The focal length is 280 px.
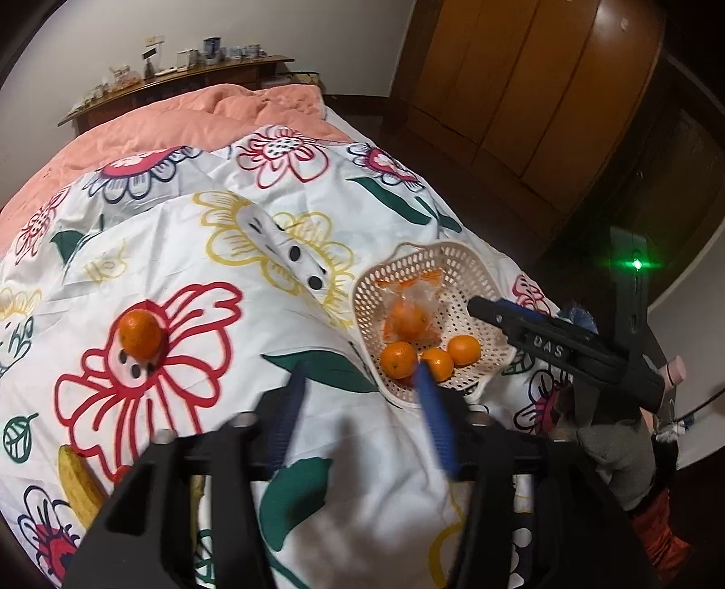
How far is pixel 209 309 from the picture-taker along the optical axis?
7.71 inches

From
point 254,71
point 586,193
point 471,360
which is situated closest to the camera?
point 471,360

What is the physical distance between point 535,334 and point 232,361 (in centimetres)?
20.2

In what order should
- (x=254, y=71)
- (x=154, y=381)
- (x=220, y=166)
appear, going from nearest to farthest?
(x=154, y=381)
(x=220, y=166)
(x=254, y=71)

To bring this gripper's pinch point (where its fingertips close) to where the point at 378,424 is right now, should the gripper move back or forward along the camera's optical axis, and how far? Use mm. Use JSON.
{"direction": "forward", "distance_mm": 35}

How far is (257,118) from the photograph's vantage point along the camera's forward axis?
2.384 ft

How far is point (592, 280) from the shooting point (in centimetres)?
149.7

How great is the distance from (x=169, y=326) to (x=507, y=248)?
6.041ft

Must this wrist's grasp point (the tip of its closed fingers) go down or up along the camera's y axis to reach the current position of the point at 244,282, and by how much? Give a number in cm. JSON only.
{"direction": "up", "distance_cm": 4.6}

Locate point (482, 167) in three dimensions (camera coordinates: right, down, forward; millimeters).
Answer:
(859, -898, 1650)

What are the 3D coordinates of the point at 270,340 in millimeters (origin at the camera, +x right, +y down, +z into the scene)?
(-63, 31, 189)

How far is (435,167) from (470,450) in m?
2.287

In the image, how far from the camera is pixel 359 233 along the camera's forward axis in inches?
15.91

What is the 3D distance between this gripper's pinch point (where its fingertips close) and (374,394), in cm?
7.9

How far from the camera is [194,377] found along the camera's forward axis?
16.4 centimetres

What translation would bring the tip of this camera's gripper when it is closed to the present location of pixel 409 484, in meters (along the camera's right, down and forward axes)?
(0.030, 0.075, 0.005)

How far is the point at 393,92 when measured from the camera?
2.714m

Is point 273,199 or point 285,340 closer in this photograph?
point 285,340

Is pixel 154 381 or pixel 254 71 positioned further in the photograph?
pixel 254 71

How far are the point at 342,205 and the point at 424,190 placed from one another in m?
0.203

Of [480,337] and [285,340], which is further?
[480,337]

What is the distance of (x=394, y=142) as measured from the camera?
241.0 cm

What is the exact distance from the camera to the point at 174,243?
233mm

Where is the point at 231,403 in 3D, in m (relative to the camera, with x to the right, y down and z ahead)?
(-0.081, 0.068, 0.156)

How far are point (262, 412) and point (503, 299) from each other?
0.238 metres

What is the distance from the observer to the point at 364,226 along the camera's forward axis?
1.348 ft

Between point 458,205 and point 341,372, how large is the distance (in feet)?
6.458
